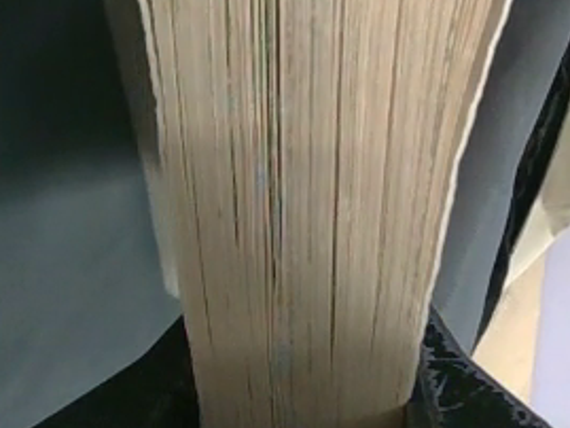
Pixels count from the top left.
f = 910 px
If you stretched a string from the spot at (x=181, y=140) straight to the spot at (x=242, y=11), how long would it be (cm)? Leave out the unit.
1.4

What is the distance between the camera and the spot at (x=348, y=30) (cm)? Leave out the unit.
7.9

In this image, is the spot at (x=333, y=291) over 4 cm away from the camera?
yes

What's the depth of the spot at (x=242, y=11) in this frame (cm)? Leave out the unit.
7.9

Where along the depth axis is the spot at (x=361, y=157), counting from the camera (cm)? Leave out the unit.
8.4

How far is the spot at (x=232, y=223) from me, looking through this camera (cm)? Leave out the unit.
8.7

Where along the depth axis is the spot at (x=422, y=138), counting from the camera (cm)? Leave out the unit.
8.4

